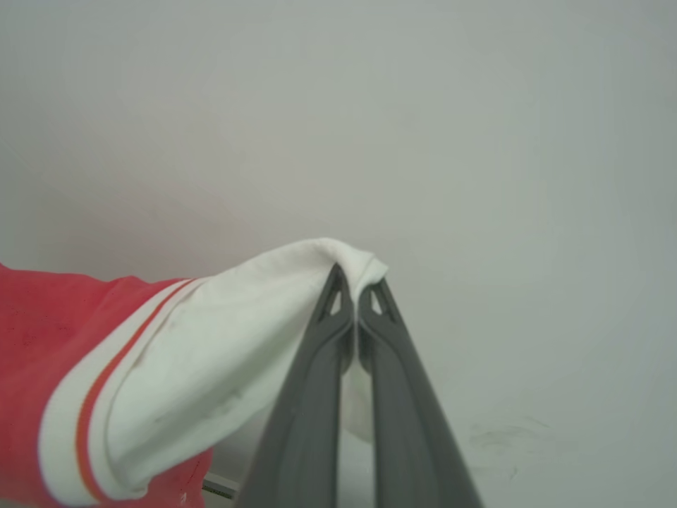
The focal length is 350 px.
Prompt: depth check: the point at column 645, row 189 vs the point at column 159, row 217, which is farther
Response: the point at column 159, row 217

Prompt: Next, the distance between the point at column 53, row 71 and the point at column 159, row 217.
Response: 153 millimetres

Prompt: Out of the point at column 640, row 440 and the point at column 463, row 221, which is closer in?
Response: the point at column 463, row 221

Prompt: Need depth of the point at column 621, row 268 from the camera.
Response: 311 millimetres

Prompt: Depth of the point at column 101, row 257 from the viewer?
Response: 392 millimetres

